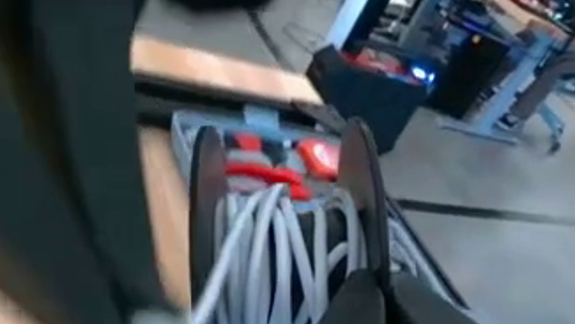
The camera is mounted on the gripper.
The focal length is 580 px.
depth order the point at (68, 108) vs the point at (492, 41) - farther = point at (492, 41)
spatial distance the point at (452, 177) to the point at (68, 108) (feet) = 10
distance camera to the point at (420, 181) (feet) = 9
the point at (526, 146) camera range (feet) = 12
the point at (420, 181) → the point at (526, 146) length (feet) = 5
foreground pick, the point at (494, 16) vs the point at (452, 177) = point at (452, 177)
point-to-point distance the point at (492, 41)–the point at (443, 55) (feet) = 1
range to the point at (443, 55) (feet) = 12
